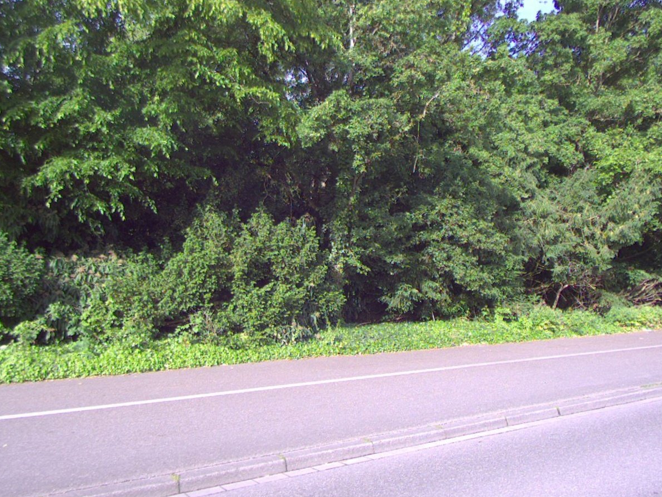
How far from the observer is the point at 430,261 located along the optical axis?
1468 centimetres

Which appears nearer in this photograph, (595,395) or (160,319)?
(595,395)

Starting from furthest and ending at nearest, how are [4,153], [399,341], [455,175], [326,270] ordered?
[455,175], [326,270], [399,341], [4,153]

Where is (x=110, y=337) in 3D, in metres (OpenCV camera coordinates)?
(-3.54, 1.37, 8.44)

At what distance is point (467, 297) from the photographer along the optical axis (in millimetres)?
15864

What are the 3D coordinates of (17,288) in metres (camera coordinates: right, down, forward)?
(-5.00, 0.61, 8.24)

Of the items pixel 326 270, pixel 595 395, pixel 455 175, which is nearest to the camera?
pixel 595 395

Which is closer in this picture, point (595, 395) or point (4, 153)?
point (595, 395)

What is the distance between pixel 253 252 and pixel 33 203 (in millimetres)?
4122

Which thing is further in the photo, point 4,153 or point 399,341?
point 399,341

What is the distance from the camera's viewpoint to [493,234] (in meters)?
14.3

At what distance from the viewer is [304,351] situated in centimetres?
1012

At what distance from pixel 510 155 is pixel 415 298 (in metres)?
5.05

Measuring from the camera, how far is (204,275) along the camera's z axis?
9423mm

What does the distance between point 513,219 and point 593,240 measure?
10.7ft

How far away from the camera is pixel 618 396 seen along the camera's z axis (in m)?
8.06

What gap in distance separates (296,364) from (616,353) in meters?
6.68

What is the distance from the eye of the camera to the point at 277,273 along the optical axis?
10607 millimetres

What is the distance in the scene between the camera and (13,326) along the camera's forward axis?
346 inches

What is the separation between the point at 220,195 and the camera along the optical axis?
435 inches

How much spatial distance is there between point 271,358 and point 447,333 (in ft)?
16.0

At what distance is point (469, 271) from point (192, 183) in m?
7.10

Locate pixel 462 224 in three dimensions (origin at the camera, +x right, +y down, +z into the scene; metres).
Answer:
(3.15, -0.55, 13.77)
